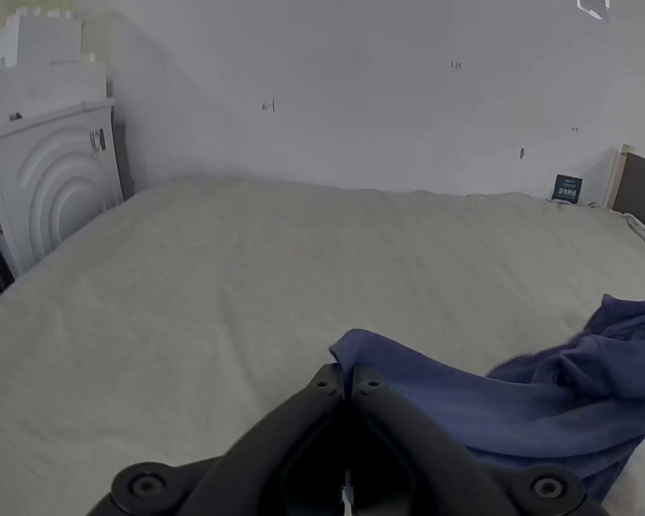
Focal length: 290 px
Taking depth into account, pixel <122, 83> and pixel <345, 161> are 95 cm apart.
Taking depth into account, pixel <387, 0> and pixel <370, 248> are 82 cm apart.
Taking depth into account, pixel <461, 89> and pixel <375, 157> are 40 cm apart.
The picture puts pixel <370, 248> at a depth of 58 cm.
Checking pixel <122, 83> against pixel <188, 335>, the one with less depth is pixel <188, 335>.
